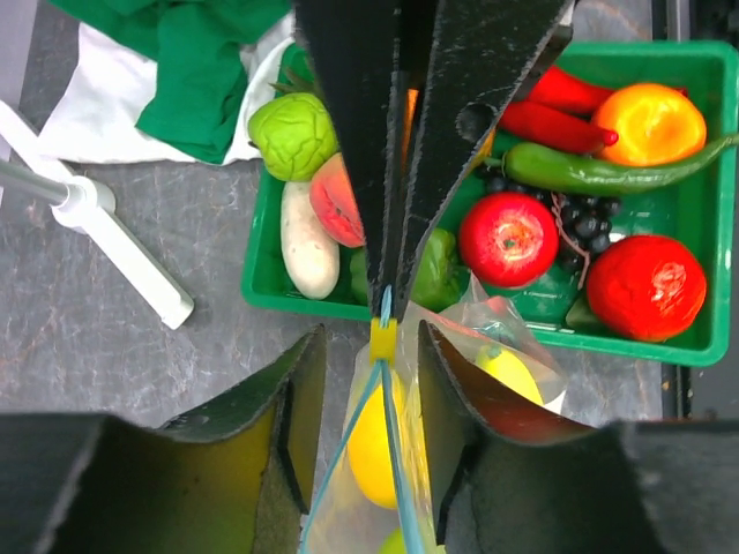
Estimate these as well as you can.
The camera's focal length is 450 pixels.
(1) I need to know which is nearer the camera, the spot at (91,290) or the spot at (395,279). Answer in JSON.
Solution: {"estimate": "spot at (395,279)"}
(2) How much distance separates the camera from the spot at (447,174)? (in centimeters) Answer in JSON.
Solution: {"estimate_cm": 11.0}
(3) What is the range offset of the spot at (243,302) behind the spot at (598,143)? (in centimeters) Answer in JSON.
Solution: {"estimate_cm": 13.7}
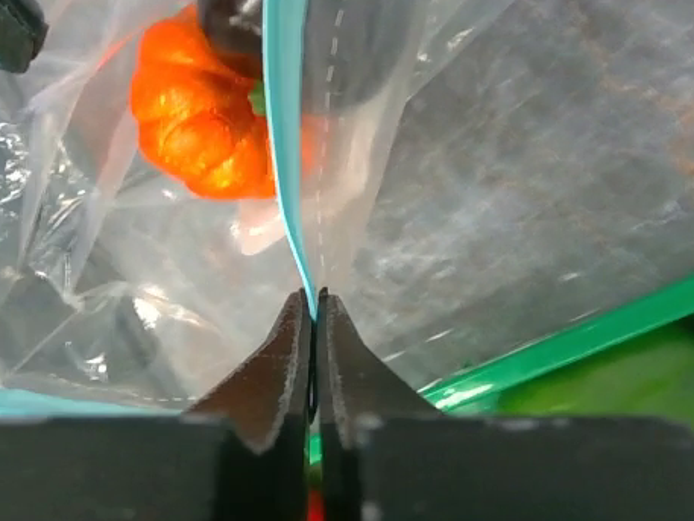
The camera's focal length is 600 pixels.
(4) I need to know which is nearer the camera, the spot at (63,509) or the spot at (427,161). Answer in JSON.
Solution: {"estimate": "spot at (63,509)"}
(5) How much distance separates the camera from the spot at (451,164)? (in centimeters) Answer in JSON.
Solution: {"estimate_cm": 29.8}
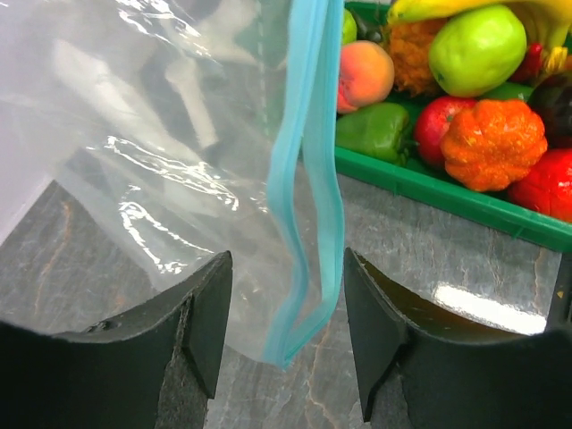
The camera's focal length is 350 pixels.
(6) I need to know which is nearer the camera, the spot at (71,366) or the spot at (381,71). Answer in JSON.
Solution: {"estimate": "spot at (71,366)"}
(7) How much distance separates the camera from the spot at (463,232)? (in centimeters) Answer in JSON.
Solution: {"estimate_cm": 36.9}
